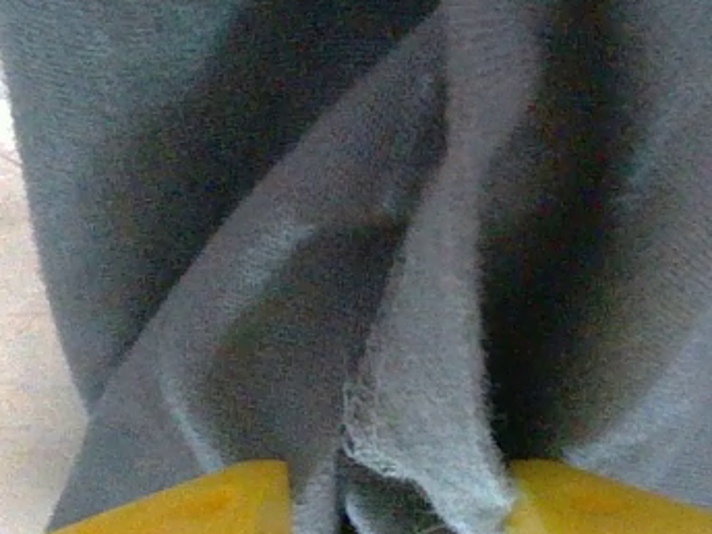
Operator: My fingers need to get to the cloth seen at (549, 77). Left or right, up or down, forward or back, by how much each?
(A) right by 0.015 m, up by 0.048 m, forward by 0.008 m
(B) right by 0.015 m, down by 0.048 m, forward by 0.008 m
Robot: (A)
